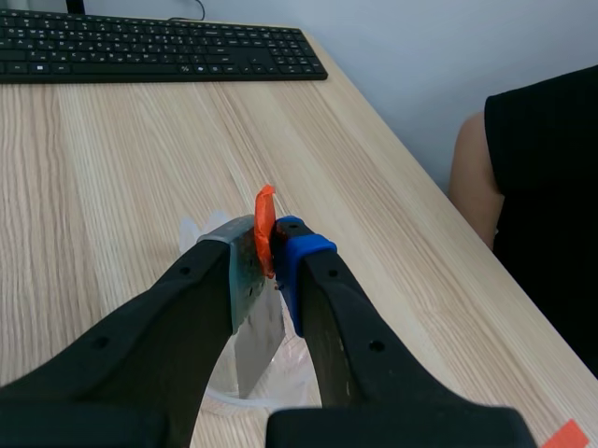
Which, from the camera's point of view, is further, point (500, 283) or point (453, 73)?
point (453, 73)

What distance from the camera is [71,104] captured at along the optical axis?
37.4cm

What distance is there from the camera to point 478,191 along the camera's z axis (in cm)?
51.9

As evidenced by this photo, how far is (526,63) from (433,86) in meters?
0.14

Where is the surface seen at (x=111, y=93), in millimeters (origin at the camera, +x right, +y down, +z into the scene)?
(-213, -142, 399)

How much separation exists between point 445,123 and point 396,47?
0.557 feet

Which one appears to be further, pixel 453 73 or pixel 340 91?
pixel 453 73

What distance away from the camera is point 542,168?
453 mm

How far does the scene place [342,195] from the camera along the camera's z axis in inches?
16.04

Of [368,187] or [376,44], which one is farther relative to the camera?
[376,44]

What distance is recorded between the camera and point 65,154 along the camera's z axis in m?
0.34

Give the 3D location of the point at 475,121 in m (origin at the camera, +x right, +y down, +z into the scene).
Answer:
(0.241, -0.142, 0.514)

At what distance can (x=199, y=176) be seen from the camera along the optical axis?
365mm

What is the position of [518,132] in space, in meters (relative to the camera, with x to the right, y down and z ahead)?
(0.271, -0.115, 0.460)

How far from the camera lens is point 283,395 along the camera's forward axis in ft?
0.84

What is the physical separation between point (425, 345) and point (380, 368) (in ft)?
0.95

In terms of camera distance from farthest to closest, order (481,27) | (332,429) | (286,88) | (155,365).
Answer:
(481,27), (286,88), (155,365), (332,429)

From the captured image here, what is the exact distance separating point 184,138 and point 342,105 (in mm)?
235

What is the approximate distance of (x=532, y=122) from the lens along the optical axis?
449mm

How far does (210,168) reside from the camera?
375 mm

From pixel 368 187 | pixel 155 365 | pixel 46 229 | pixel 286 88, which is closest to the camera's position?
pixel 155 365

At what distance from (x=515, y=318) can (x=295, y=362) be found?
24.6 cm

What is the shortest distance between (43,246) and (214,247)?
0.25 meters
